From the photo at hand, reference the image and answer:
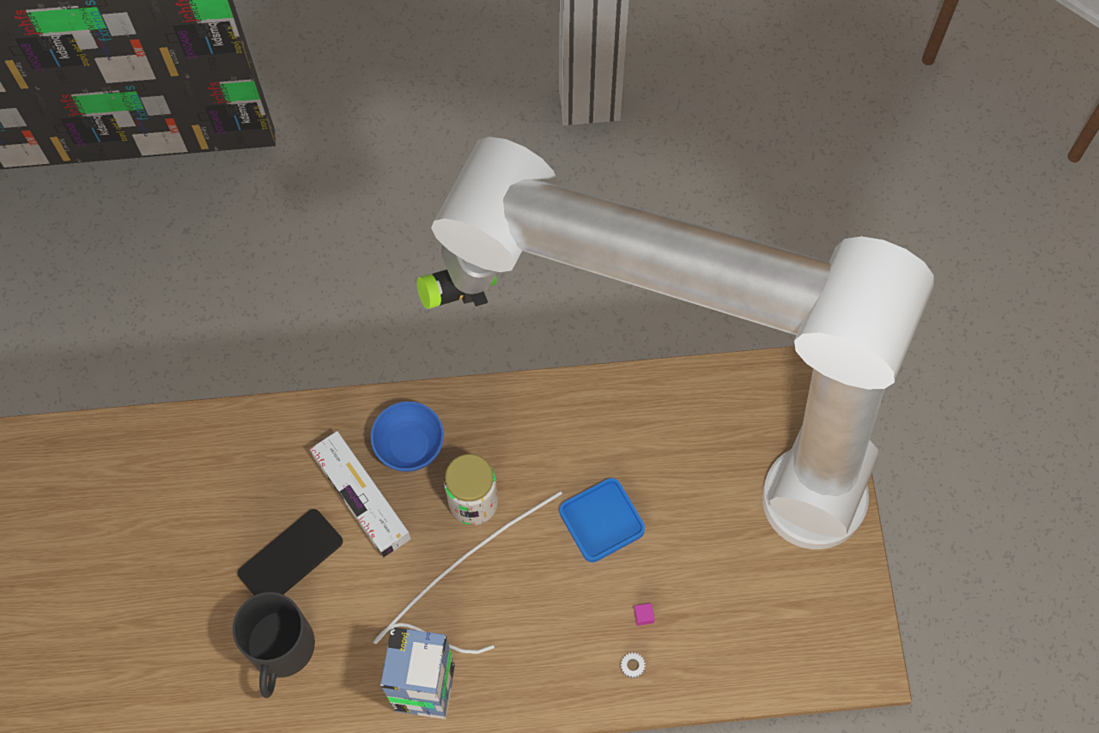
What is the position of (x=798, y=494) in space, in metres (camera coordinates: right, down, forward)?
(0.324, 0.167, 2.103)

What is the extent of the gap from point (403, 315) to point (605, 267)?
1573mm

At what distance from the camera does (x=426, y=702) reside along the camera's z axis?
203.9 cm

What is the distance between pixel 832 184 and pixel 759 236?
0.20 metres

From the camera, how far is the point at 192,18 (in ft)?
9.90

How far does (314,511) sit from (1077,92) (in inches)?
83.30

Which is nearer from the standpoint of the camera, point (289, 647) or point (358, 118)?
point (289, 647)

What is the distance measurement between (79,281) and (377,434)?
136.1 centimetres

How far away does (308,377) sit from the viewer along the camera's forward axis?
329.2cm

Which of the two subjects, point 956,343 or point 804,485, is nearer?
point 804,485

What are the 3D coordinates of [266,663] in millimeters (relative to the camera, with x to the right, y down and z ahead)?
(-363, 381, 2072)

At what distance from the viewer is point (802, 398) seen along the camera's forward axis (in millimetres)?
2309

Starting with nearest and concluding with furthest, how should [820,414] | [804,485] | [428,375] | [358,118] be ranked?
1. [820,414]
2. [804,485]
3. [428,375]
4. [358,118]

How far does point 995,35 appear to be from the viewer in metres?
3.58

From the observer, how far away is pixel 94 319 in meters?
3.34

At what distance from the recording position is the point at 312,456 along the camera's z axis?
227.4cm

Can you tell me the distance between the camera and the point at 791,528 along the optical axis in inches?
86.73
